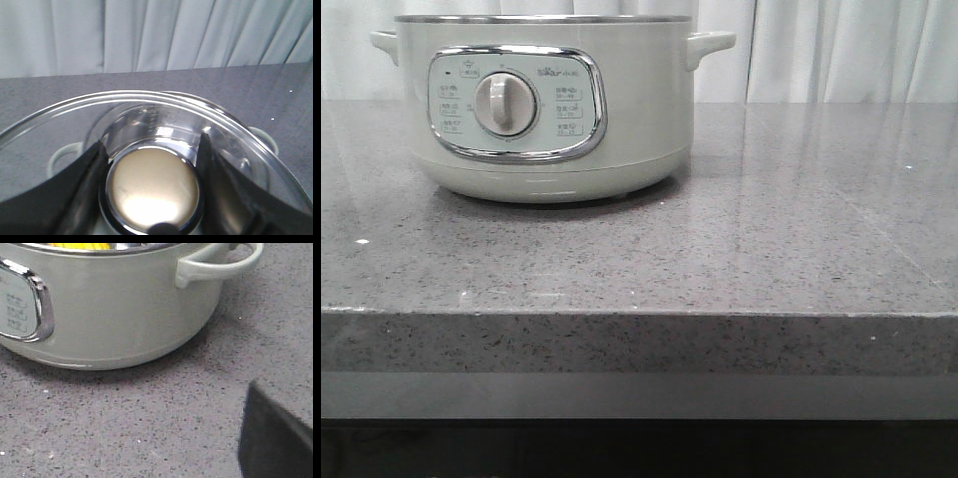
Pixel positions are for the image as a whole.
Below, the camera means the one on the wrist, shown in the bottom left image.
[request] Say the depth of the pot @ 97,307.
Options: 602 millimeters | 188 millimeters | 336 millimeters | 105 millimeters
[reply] 336 millimeters
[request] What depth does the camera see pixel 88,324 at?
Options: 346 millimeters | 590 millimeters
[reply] 346 millimeters
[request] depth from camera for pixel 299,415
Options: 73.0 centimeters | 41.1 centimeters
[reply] 41.1 centimeters
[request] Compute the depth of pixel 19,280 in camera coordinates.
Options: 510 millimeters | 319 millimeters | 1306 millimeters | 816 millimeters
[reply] 319 millimeters
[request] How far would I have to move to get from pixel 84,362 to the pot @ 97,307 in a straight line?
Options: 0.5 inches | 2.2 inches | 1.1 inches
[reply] 2.2 inches
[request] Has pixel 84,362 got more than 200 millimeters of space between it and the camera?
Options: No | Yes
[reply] Yes
